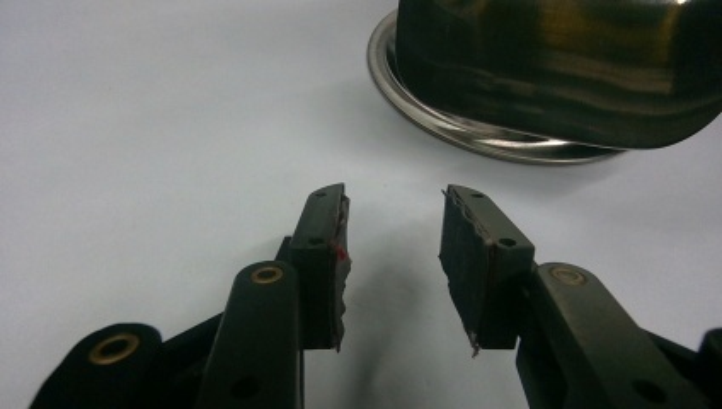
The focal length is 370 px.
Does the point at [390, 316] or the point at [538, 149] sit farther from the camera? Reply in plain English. Looks like the point at [538, 149].
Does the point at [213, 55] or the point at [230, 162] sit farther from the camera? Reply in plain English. Looks like the point at [213, 55].
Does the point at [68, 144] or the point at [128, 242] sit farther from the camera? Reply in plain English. Looks like the point at [68, 144].
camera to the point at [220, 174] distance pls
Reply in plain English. 14.8 centimetres, roughly.
